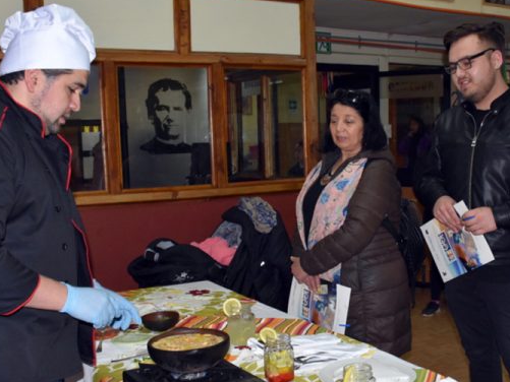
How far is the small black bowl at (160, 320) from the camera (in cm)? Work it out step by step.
Opposite edges: (142, 324), (180, 318)
True size ≈ 12.1 cm
Apparent size = √((180 − 142)² + (324 − 318)²) = 38 px
Focal length ≈ 700 px
Depth = focal length × true size ÷ apparent size = 700 × 12.1 ÷ 38 = 222.9 cm
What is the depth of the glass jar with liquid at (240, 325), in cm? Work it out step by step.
Opposite edges: (242, 302), (242, 347)
True size ≈ 13.5 cm
Apparent size = 347 − 302 = 45 px
Depth = focal length × true size ÷ apparent size = 700 × 13.5 ÷ 45 = 210.0 cm
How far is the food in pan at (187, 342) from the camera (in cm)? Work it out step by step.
Opposite edges: (151, 343), (224, 339)
True size ≈ 17.3 cm
Apparent size = √((224 − 151)² + (343 − 339)²) = 73 px
Depth = focal length × true size ÷ apparent size = 700 × 17.3 ÷ 73 = 165.9 cm
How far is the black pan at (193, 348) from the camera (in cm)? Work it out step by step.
Opposite edges: (147, 350), (228, 350)
True size ≈ 17.9 cm
Apparent size = 228 − 147 = 81 px
Depth = focal length × true size ÷ apparent size = 700 × 17.9 ÷ 81 = 154.7 cm
